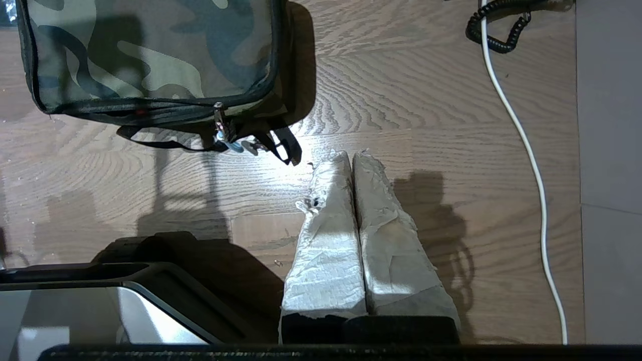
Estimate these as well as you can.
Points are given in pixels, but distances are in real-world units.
Q1. Give me the direct distance from the point at (146, 73) to the point at (64, 119).
A1. 320 mm

Q2. Give me the direct distance from the point at (207, 26) to the point at (469, 22).
A2. 396 mm

Q3. Give me the direct distance from the point at (186, 129) to the point at (483, 139).
A3. 467 mm

Q4. Depth estimate for the point at (146, 73), please.
A4. 383 mm

Q5. Would you say the point at (105, 60) or the point at (469, 22) is farther from the camera?
A5. the point at (469, 22)

Q6. how far behind the point at (207, 26), depth-wise, is the point at (64, 119)?
A6. 201 mm

